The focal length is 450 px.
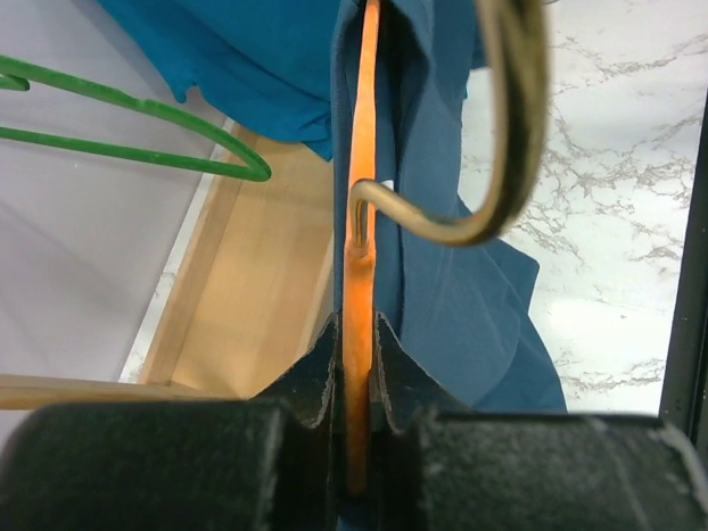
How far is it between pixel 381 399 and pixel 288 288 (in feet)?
1.864

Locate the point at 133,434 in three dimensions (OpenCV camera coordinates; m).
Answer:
(-0.017, 0.013, 0.034)

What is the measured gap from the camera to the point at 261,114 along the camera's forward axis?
0.673 meters

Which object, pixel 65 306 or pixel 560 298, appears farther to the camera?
pixel 65 306

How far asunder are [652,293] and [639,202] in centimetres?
11.4

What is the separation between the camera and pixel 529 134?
0.152 ft

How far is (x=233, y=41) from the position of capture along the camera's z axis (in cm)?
57.9

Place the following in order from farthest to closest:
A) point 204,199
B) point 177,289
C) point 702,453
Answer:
point 204,199
point 177,289
point 702,453

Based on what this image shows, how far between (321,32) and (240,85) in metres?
0.165

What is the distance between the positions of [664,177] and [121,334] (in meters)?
0.783

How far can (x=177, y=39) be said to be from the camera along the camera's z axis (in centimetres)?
56.8

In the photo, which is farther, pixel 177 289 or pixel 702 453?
pixel 177 289

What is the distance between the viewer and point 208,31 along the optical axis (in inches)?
22.56

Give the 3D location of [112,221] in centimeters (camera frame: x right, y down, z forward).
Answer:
(-34.4, -6.3, 63.8)

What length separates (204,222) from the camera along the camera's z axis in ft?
2.194

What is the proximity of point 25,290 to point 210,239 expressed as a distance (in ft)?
0.779

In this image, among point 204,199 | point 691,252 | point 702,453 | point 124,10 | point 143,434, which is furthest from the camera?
point 204,199

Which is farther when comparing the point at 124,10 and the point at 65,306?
the point at 65,306

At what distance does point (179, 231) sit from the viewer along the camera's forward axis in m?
0.749

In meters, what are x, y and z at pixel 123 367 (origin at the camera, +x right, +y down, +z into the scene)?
(-0.361, 0.161, 0.701)

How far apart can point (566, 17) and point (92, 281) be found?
776mm

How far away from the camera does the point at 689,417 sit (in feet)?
1.494

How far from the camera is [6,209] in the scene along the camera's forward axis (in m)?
0.515
